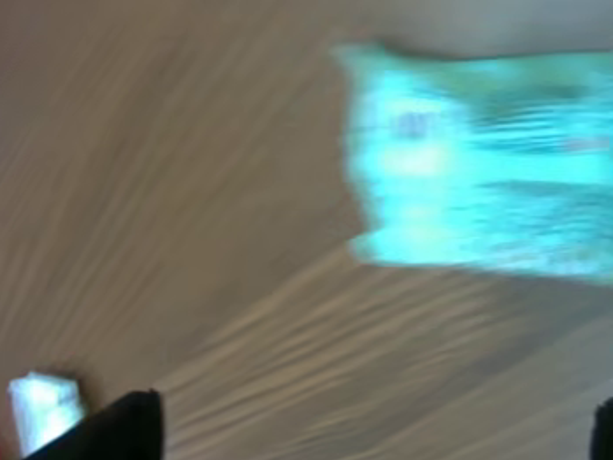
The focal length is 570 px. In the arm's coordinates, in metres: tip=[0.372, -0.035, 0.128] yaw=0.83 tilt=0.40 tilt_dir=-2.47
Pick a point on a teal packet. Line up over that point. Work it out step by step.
Teal packet: at (547, 164)
Where the gripper would land: (523, 188)
Error right in the picture: about 0.008 m
Error up in the picture: about 0.010 m
Picture right, in the arm's axes = (cos(yaw), sin(yaw)) = (cos(0.83), sin(0.83)) = (0.675, 0.738)
Picture up, in the arm's axes = (-sin(yaw), cos(yaw)) = (-0.738, 0.675)
Move = error right * picture right + error up * picture up = 0.008 * (0.675, 0.738) + 0.010 * (-0.738, 0.675) = (-0.002, 0.013) m
Target = tip + move = (0.372, -0.035) + (-0.002, 0.013) = (0.370, -0.022) m
Length of the move = sqrt((-0.002)^2 + 0.013^2) = 0.013 m
Lined up before the move (within 0.02 m)? 0.013 < 0.02, so yes
